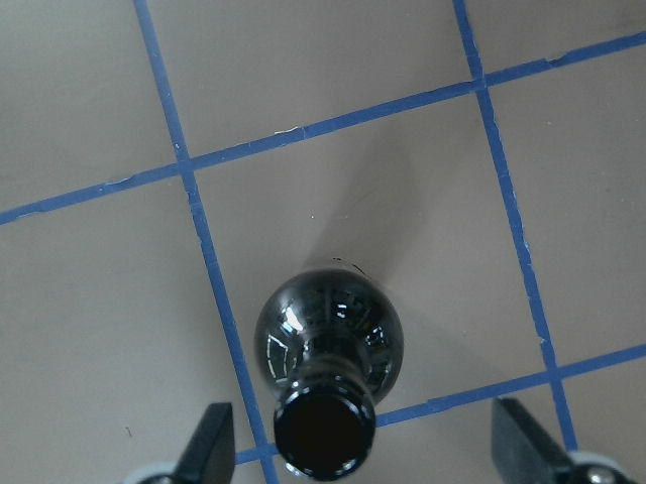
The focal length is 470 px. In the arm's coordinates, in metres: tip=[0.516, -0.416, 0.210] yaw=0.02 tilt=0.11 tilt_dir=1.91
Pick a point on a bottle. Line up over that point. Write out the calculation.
Bottle: at (328, 330)
Spot straight below the gripper: (360, 414)
Gap right in the picture ≈ -0.012 m
Gap up in the picture ≈ 0.024 m
Picture right, in the arm's axes = (cos(yaw), sin(yaw)) = (cos(0.02), sin(0.02)) = (1.000, 0.020)
Picture up, in the arm's axes = (-sin(yaw), cos(yaw)) = (-0.020, 1.000)
Move = gap right * picture right + gap up * picture up = -0.012 * (1.000, 0.020) + 0.024 * (-0.020, 1.000) = (-0.012, 0.024) m
Target = tip + move = (0.516, -0.416) + (-0.012, 0.024) = (0.504, -0.392) m
Length of the move = sqrt((-0.012)^2 + 0.024^2) = 0.027 m
Lined up to begin with (within 0.02 m)? 0.027 >= 0.02, so no
